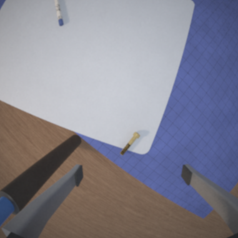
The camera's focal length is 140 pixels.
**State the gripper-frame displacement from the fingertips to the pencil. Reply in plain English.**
That's 15.2 cm to the left, 28.5 cm up and 10.8 cm forward.

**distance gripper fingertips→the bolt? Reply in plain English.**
approx 11.1 cm

